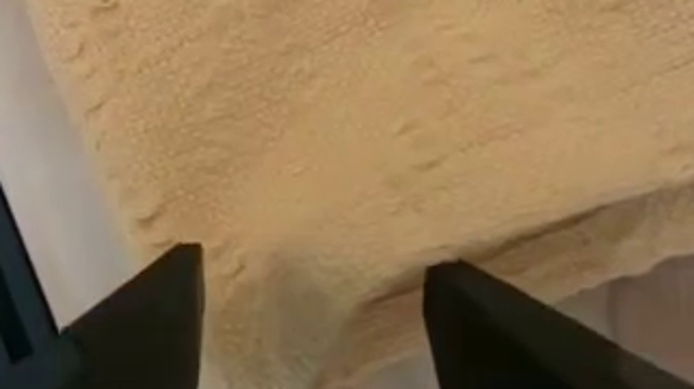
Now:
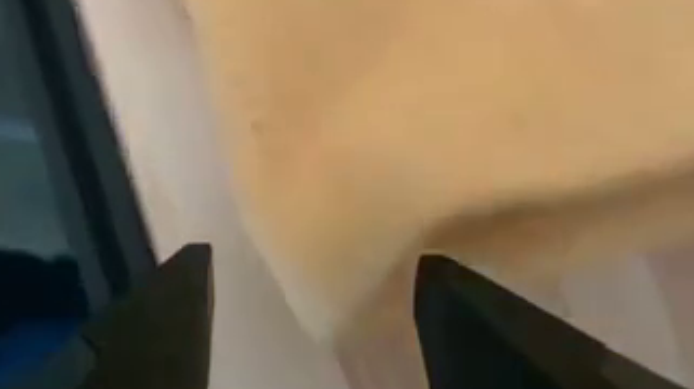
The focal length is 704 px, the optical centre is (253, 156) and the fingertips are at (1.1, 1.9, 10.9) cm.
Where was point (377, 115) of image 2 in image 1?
[268, 203]
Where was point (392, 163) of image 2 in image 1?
[288, 250]
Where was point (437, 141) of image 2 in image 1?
[331, 225]
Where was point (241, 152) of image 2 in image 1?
[130, 246]
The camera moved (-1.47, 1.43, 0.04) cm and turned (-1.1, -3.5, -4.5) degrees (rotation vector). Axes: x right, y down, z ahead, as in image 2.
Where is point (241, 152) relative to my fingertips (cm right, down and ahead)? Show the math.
Same point in image 1: (130, 246)
Lens distortion: small
Corrected for the turn = (130, 246) rotated by (1.1, 3.5, 4.5) degrees = (168, 223)
Disparity in x = 168 - 241 = -73 px
Pixels from centre = 168 - 253 = -85 px
Depth = (focal length * move right - pixels from centre * move ahead) / disparity = (704 * (-1.47) - (-85) * 0.04) / (-73) = (-1034.88 - (-3.4)) / (-73) = -1031.48 / (-73) = 14.1 cm
Right of the camera = (x - centre x) * depth / focal length = (241 - 253) * 14.1 / 704 = -0.2 cm
Down from the camera = (y - centre y) * depth / focal length = (152 - 156) * 14.1 / 704 = -0.1 cm
From the fingertips = (right, down, depth) - fingertips = (-0.2, -0.1, 14.1) - (1.1, 1.9, 10.9) = (-1.3, -2.0, 3.2) cm
Between the fingers? no
